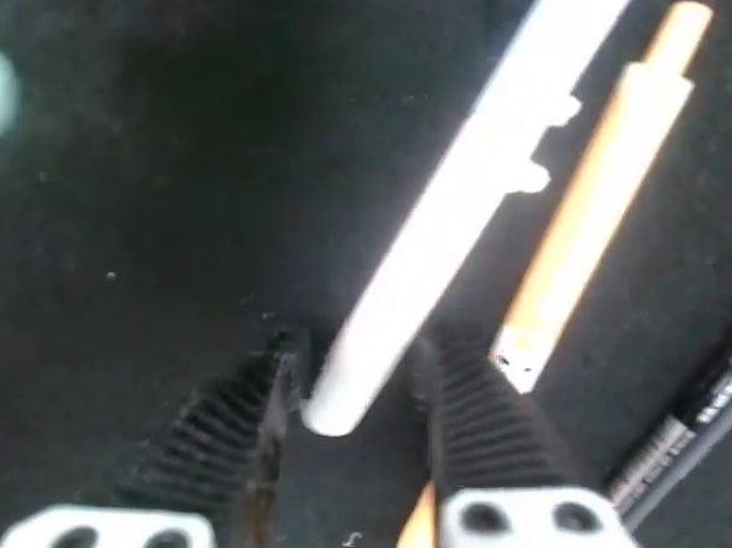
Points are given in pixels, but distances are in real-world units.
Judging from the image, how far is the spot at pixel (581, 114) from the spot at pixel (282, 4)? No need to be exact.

approx 0.06 metres

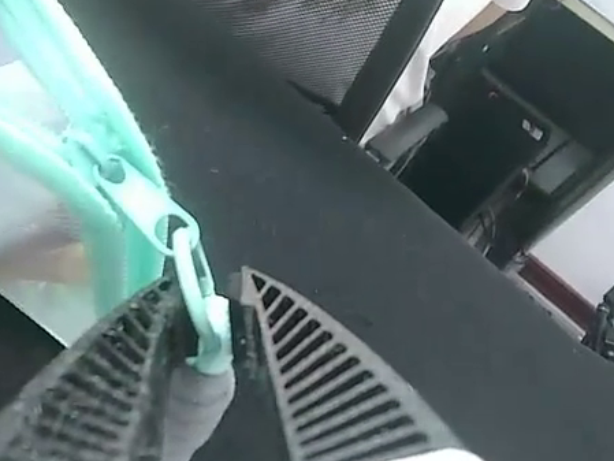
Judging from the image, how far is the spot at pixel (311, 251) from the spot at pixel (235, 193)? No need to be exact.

approx 0.06 metres

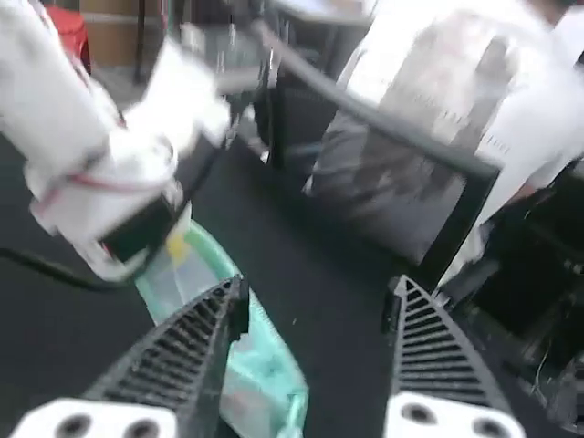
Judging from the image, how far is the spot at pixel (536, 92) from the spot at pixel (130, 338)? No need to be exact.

approx 0.48 metres

